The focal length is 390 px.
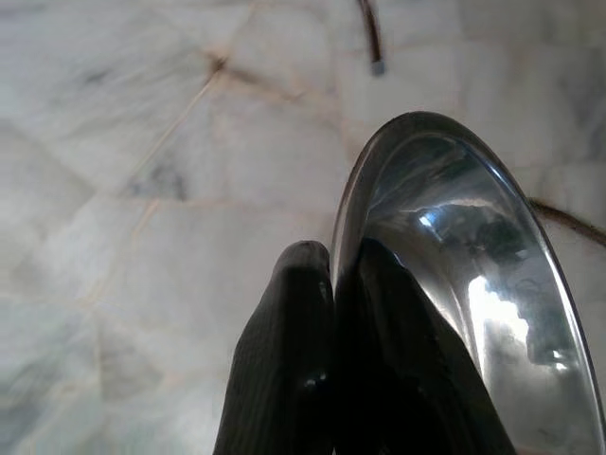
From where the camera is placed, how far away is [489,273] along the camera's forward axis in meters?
0.196

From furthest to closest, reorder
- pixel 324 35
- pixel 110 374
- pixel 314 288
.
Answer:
pixel 324 35
pixel 110 374
pixel 314 288

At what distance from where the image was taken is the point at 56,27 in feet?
2.499

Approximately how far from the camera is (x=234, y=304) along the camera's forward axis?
2.186ft

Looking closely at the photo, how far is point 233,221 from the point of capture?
2.259 ft

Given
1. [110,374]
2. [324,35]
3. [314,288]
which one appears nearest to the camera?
[314,288]

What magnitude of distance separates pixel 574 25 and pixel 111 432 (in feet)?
4.078

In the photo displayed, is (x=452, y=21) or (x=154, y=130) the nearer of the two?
(x=154, y=130)

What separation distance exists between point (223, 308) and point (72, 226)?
0.289m

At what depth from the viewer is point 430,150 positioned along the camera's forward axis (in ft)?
0.495

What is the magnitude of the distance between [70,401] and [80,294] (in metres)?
0.166

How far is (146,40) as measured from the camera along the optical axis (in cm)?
74.5

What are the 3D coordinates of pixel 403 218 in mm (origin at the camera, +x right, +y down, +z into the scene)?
(44, -4, 173)

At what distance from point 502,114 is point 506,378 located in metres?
0.779

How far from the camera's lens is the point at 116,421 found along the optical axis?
23.97 inches

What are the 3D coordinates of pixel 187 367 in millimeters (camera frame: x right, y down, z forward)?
(-197, 231, 637)

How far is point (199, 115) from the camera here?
27.99 inches

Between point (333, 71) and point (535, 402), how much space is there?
0.732 metres

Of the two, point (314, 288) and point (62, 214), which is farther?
point (62, 214)

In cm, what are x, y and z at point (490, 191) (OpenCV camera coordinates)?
(8.8, -1.7, 18.3)

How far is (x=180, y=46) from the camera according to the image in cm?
74.4

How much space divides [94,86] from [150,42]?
138mm

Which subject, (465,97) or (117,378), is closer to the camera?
(117,378)
